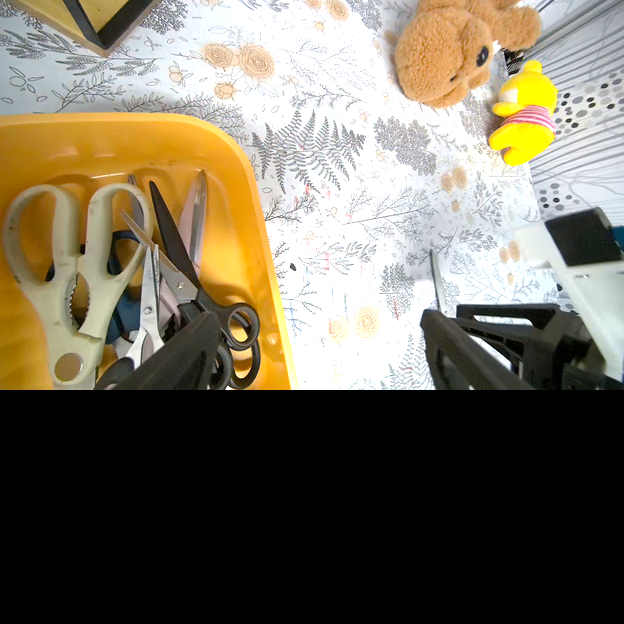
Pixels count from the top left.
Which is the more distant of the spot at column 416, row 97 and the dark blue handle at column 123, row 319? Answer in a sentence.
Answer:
That's the spot at column 416, row 97.
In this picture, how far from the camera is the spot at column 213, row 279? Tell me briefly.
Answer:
Roughly 19.6 cm.
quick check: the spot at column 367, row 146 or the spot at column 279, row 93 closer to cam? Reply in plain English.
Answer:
The spot at column 279, row 93, by the look of it.
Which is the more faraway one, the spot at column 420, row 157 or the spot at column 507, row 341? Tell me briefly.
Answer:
The spot at column 420, row 157.
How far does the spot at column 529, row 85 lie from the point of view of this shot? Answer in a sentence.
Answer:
The camera is 43.8 cm from the spot at column 529, row 85.
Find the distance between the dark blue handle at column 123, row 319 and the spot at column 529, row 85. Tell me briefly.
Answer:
Straight line: 69.2 cm.
